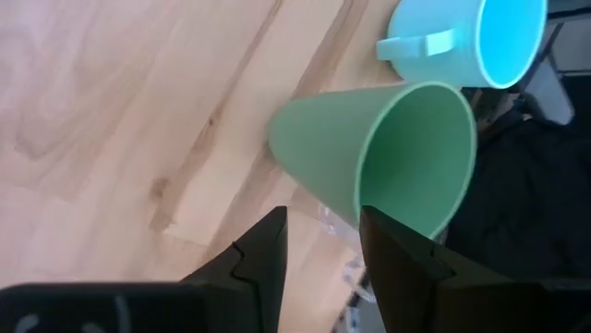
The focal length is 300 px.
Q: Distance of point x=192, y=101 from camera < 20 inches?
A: Yes
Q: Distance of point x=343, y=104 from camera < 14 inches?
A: Yes
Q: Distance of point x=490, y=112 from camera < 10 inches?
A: No
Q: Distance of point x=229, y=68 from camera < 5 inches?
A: No
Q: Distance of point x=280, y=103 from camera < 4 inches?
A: No
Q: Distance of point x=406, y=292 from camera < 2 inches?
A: No
